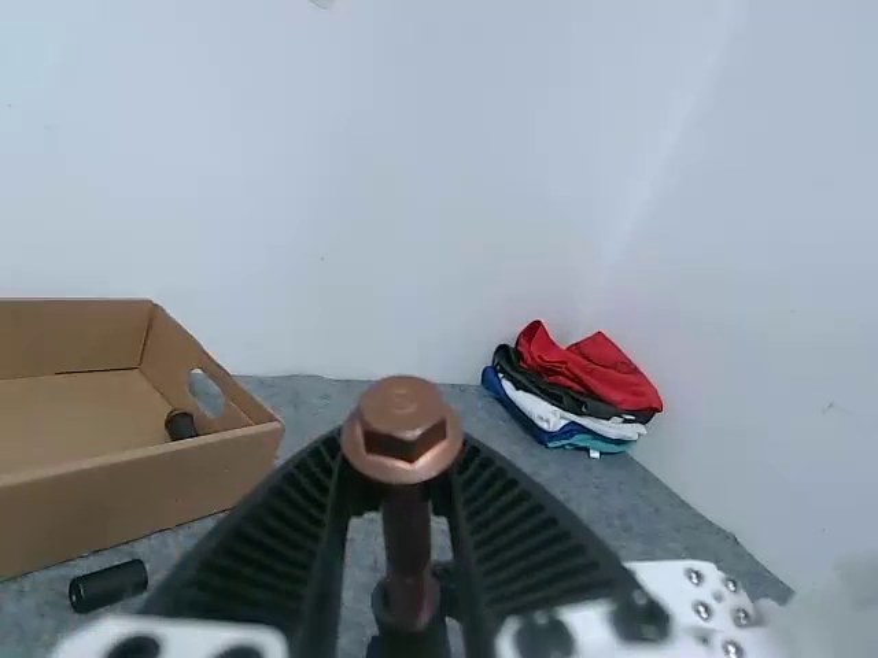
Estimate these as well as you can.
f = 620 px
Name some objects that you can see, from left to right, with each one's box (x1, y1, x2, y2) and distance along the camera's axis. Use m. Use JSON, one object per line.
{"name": "cardboard box", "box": [0, 300, 284, 578], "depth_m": 0.438}
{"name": "black cylinder", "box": [69, 559, 148, 614], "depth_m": 0.317}
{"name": "black cylinder", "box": [165, 410, 198, 441], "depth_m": 0.459}
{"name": "blue cloth", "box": [482, 366, 634, 454], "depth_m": 0.719}
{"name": "black cloth", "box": [493, 344, 654, 424], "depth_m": 0.776}
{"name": "white cloth", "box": [499, 374, 646, 441], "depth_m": 0.710}
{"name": "red cloth", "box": [516, 321, 663, 411], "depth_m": 0.775}

